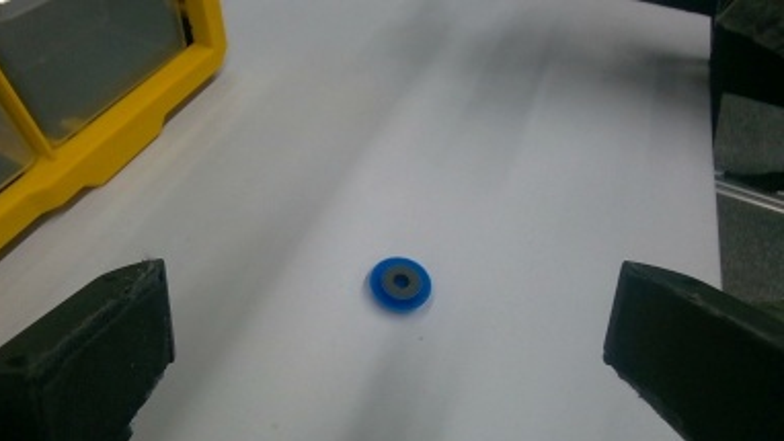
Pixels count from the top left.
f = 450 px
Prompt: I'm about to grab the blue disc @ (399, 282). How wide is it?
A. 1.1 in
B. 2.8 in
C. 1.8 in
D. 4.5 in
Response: A. 1.1 in

